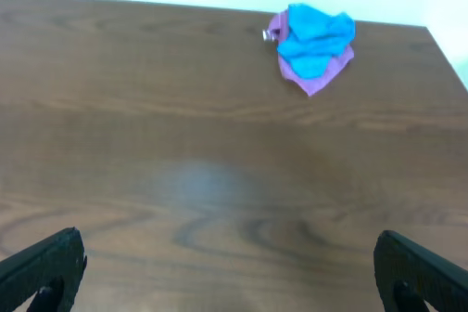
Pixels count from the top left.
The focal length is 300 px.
How wide is the blue cloth near (322, 34) where the fingers would close on it? Roughly is fine. Tell me briefly.
Answer: Looks like 12 centimetres.
